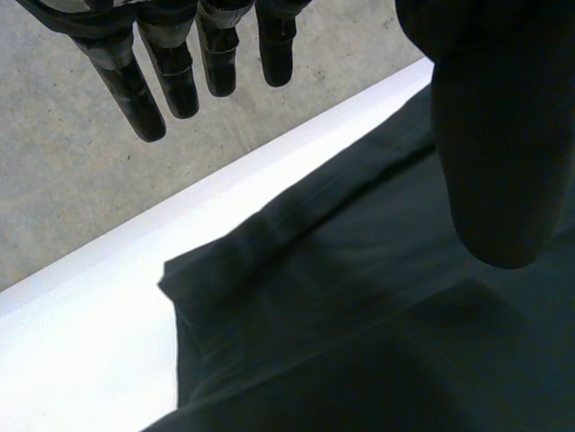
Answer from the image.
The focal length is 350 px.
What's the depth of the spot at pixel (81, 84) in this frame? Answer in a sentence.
The spot at pixel (81, 84) sits 59 cm from the camera.

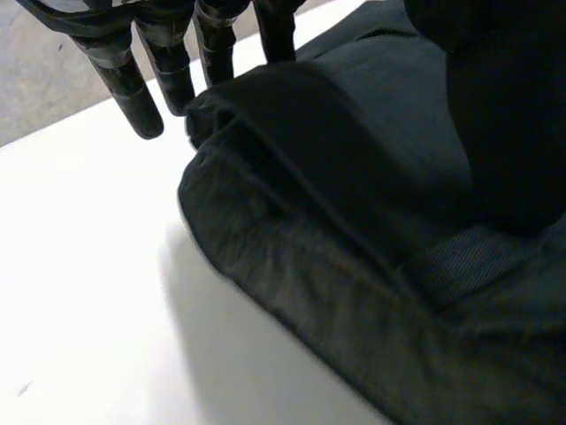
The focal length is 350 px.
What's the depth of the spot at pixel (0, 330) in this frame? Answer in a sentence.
The spot at pixel (0, 330) sits 18 cm from the camera.

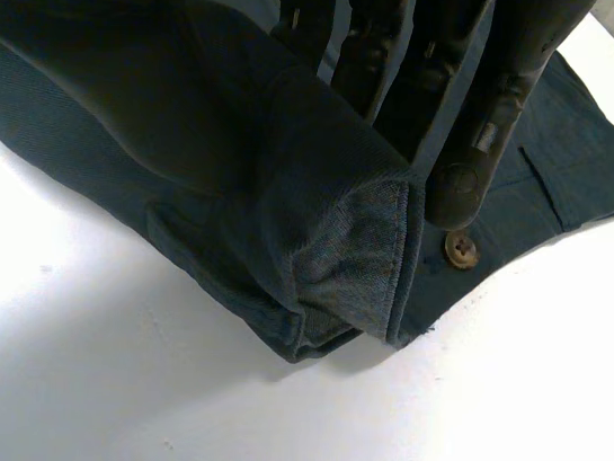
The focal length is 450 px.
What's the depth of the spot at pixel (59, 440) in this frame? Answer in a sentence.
The spot at pixel (59, 440) sits 13 cm from the camera.

